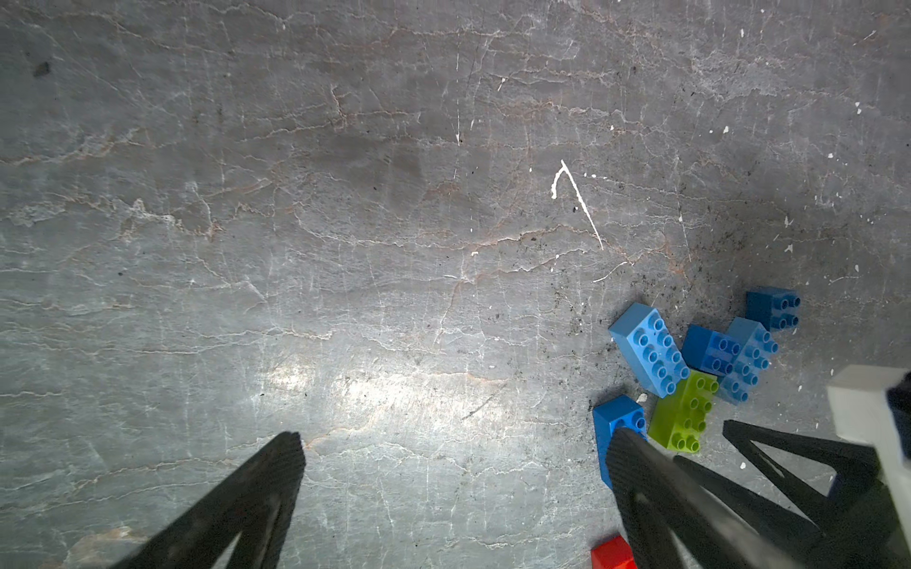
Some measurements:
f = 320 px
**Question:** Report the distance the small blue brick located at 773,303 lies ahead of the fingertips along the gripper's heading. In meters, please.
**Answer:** ~0.170 meters

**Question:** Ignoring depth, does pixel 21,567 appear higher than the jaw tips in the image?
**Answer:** No

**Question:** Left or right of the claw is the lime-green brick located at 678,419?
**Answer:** Right

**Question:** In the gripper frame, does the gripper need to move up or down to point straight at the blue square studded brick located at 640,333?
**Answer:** Down

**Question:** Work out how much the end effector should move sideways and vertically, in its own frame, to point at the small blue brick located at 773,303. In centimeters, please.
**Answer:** 27.5 centimeters to the right / 5.8 centimeters down

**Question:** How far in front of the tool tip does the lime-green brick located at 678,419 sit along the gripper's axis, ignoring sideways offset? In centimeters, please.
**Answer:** ~11.7 centimeters

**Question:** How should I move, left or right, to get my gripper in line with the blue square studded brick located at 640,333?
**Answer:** Right

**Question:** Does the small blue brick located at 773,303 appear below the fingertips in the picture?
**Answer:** No

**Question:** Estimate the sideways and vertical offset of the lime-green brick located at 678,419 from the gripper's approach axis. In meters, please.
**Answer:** 0.182 meters to the right / 0.128 meters down

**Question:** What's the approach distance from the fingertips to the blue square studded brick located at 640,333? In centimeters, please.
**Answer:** ~12.4 centimeters

